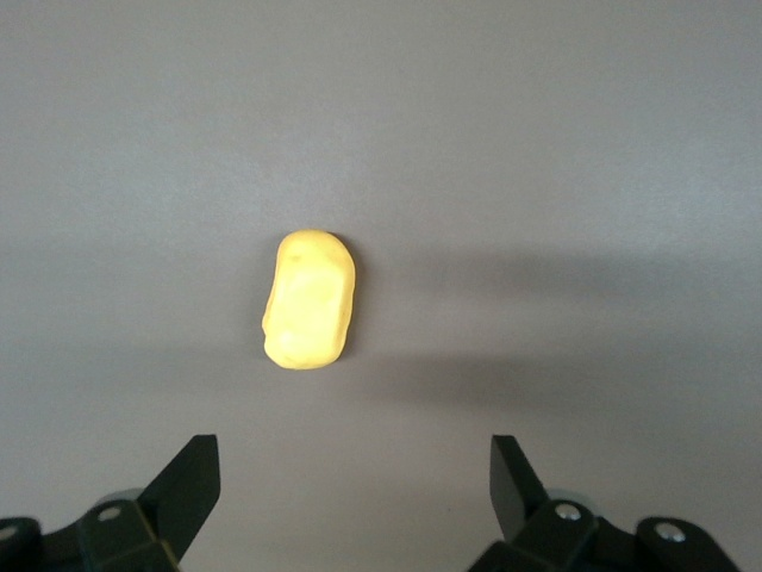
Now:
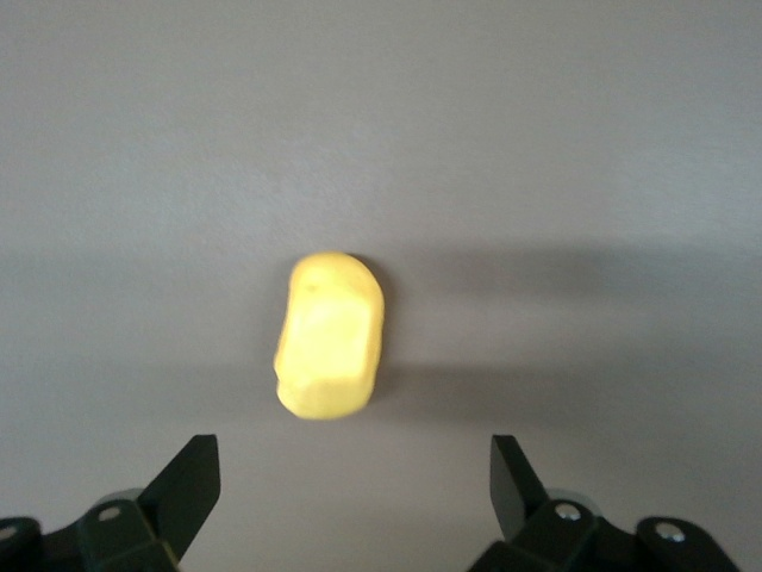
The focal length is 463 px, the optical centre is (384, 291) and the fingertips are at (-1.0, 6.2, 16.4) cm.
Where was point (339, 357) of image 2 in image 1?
[317, 316]
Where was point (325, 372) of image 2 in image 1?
[305, 328]
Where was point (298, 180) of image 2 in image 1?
[286, 168]
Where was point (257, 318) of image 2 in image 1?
[247, 287]
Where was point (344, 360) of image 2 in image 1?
[321, 319]
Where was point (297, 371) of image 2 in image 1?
[281, 327]
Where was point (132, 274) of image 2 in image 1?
[137, 247]
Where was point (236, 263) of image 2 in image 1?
[230, 238]
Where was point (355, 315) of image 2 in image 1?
[331, 281]
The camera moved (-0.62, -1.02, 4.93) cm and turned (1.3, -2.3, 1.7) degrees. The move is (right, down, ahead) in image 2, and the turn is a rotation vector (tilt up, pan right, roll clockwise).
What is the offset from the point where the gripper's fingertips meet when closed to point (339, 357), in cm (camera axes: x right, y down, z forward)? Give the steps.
Same point in image 1: (317, 316)
Lens distortion: small
With the camera's turn undone = (317, 316) rotated by (-1.3, 2.3, -1.7) degrees = (337, 328)
Parallax in y = 328 - 357 = -29 px
Pixels from centre = 328 - 291 = 37 px
Depth = (focal length · move down - pixels from centre · move ahead) / parallax = (463 · (-1.02) - 37 · 4.93) / (-29) = (-472.26 - 182.41) / (-29) = -654.67 / (-29) = 22.6 cm
Right of the camera = (x - centre x) · depth / focal length = (339 - 384) · 22.6 / 463 = -2.2 cm
Down from the camera = (y - centre y) · depth / focal length = (357 - 291) · 22.6 / 463 = 3.2 cm
Offset = (right, down, depth) - fingertips = (-2.2, 3.2, 22.6) - (-1.0, 6.2, 16.4) = (-1.2, -3.0, 6.2) cm
Between the fingers? no
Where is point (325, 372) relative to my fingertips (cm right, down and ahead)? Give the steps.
Same point in image 1: (305, 328)
Lens distortion: small
With the camera's turn undone = (305, 328) rotated by (-1.3, 2.3, -1.7) degrees = (325, 340)
Parallax in y = 340 - 372 = -32 px
Pixels from centre = 340 - 291 = 49 px
Depth = (focal length · move down - pixels from centre · move ahead) / parallax = (463 · (-1.02) - 49 · 4.93) / (-32) = (-472.26 - 241.57) / (-32) = -713.83 / (-32) = 22.3 cm
Right of the camera = (x - centre x) · depth / focal length = (325 - 384) · 22.3 / 463 = -2.8 cm
Down from the camera = (y - centre y) · depth / focal length = (372 - 291) · 22.3 / 463 = 3.9 cm
Offset = (right, down, depth) - fingertips = (-2.8, 3.9, 22.3) - (-1.0, 6.2, 16.4) = (-1.8, -2.3, 5.9) cm
Between the fingers? no
